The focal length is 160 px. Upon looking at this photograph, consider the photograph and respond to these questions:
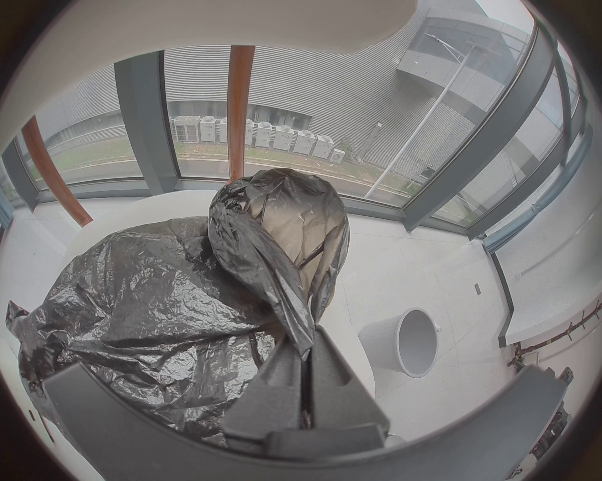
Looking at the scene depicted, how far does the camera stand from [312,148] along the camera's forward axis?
0.674 m

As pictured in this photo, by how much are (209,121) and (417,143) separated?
925 millimetres

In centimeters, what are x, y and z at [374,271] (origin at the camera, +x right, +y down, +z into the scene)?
(38.1, 16.1, 79.0)

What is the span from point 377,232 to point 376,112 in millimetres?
655

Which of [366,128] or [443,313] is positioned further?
[443,313]

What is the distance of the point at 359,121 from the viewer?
1.794 feet

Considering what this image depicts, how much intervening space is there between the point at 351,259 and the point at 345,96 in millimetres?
700

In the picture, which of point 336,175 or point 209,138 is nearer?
point 209,138

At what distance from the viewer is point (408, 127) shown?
551mm

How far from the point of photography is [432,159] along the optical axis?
0.691 m

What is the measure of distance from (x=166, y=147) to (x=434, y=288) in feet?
5.411

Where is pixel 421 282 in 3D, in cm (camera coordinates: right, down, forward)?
(75.3, 26.5, 85.8)

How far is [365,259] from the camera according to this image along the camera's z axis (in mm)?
808

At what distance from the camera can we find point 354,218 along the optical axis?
3.063ft

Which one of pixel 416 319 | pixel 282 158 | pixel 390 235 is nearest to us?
pixel 416 319

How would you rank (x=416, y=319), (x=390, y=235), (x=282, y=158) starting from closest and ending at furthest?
1. (x=416, y=319)
2. (x=282, y=158)
3. (x=390, y=235)

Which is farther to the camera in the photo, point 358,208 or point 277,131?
point 358,208

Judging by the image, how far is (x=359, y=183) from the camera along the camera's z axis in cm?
84.1

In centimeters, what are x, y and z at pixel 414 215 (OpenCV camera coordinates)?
(77.7, -16.8, 97.6)

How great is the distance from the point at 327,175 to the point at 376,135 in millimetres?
301

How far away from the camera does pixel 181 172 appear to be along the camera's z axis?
0.636 metres

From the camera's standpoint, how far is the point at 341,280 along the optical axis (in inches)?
28.15

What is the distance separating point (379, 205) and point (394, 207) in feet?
0.512
